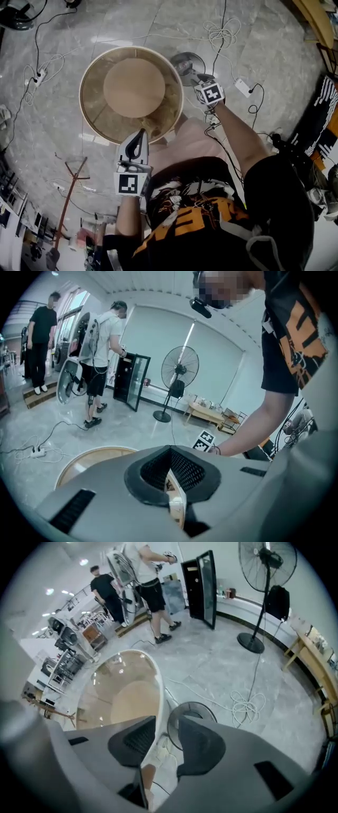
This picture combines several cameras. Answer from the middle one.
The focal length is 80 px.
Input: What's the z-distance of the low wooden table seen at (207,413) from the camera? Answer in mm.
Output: I'd estimate 1569 millimetres.
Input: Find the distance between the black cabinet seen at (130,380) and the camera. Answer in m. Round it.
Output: I'd say 1.41 metres.
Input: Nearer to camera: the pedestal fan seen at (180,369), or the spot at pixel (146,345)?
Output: Going with the pedestal fan seen at (180,369).
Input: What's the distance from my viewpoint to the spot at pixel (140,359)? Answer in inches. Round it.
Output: Depth: 48 inches.
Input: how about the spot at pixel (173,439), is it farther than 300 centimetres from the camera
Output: No
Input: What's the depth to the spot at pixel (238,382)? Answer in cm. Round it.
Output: About 189 centimetres from the camera.
